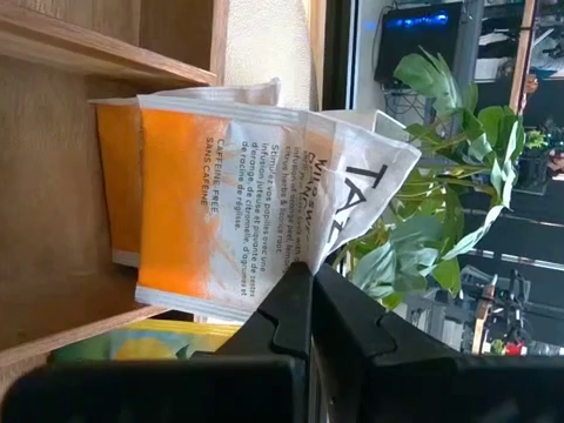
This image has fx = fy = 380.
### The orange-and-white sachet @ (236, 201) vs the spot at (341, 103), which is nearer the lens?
The closer one is the orange-and-white sachet @ (236, 201).

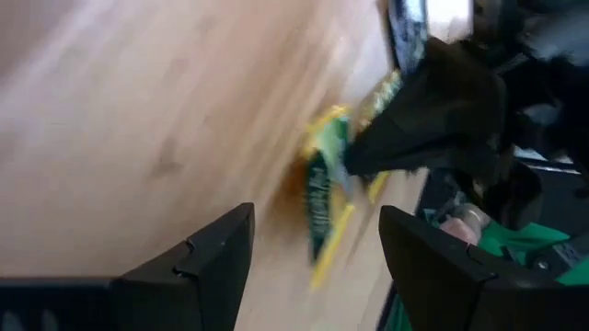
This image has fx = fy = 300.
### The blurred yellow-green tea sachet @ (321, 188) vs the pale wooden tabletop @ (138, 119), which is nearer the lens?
The closer one is the pale wooden tabletop.

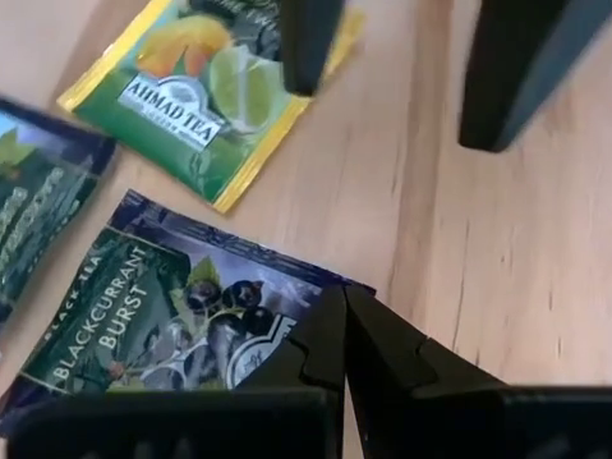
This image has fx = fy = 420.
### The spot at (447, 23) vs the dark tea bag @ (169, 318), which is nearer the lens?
The closer one is the dark tea bag @ (169, 318).

